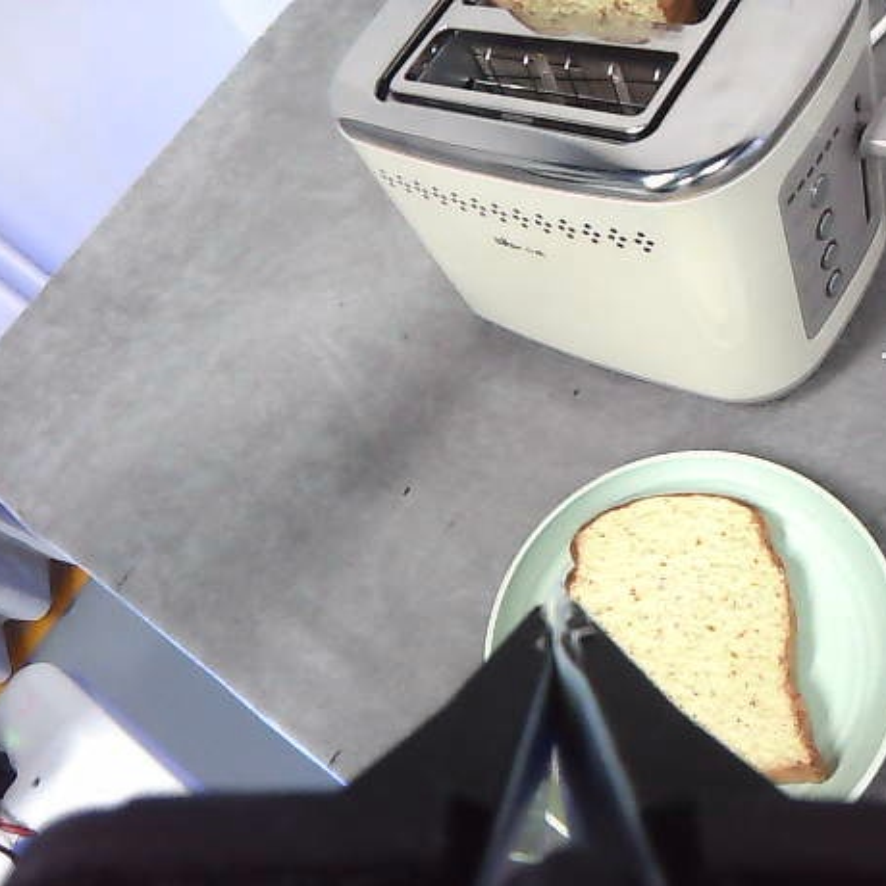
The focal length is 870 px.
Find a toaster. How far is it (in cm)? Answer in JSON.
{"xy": [655, 207], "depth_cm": 34.5}
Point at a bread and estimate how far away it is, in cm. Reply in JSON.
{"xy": [678, 573], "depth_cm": 42.8}
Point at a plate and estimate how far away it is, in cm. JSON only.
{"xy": [854, 655], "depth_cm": 39.8}
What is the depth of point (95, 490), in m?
0.645
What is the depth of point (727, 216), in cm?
34.5
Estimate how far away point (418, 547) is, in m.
0.519
